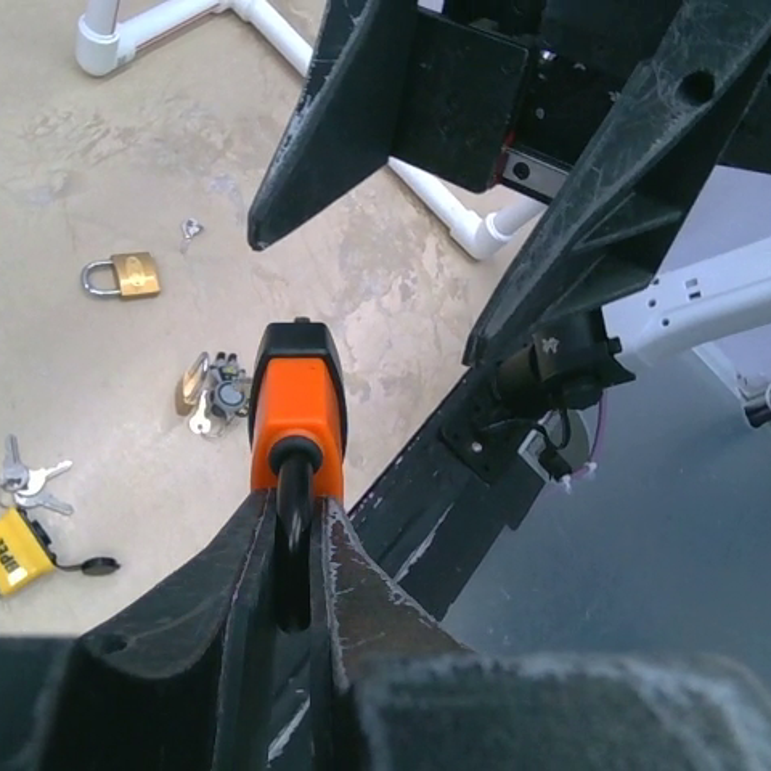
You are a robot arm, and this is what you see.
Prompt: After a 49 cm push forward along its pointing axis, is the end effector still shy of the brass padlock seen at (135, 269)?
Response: nope

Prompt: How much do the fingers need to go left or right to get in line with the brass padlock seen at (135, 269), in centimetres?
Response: About 14.9 cm to the left.

